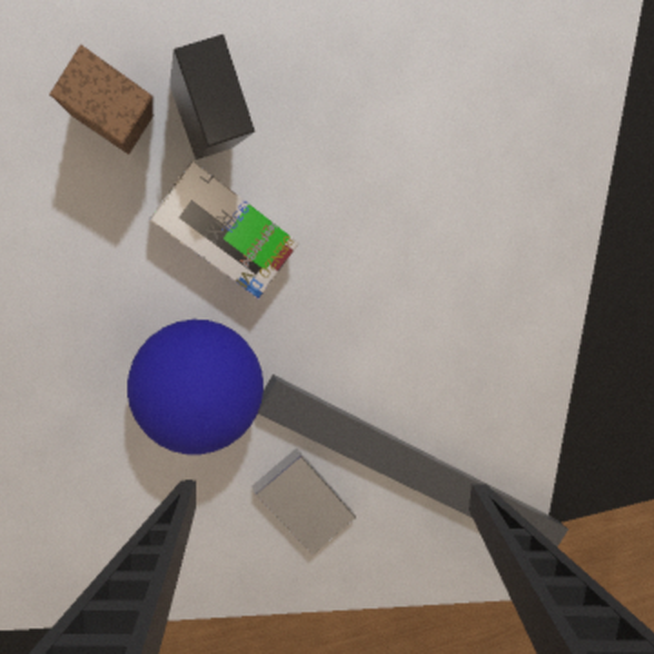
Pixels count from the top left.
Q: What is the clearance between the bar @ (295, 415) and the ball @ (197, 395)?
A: around 1.3 centimeters
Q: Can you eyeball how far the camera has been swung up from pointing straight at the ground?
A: around 19 deg
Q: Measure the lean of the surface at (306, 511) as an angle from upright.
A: around 90 deg
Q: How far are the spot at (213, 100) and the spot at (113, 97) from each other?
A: around 4.2 centimeters
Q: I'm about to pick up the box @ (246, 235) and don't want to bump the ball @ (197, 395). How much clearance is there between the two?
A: around 2.0 centimeters
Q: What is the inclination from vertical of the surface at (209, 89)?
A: around 90 deg
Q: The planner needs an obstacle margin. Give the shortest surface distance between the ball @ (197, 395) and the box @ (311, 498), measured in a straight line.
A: around 4.6 centimeters
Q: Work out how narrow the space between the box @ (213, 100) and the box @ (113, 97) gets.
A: around 1.2 centimeters
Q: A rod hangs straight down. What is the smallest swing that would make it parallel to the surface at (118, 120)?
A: around 90 deg
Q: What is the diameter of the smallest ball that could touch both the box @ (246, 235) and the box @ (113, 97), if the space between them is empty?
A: around 2.6 centimeters
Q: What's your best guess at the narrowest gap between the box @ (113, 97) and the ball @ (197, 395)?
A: around 8.3 centimeters
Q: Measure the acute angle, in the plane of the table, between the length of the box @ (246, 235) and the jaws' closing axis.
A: around 36 deg
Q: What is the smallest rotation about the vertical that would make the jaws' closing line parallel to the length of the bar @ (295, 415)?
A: around 29 deg
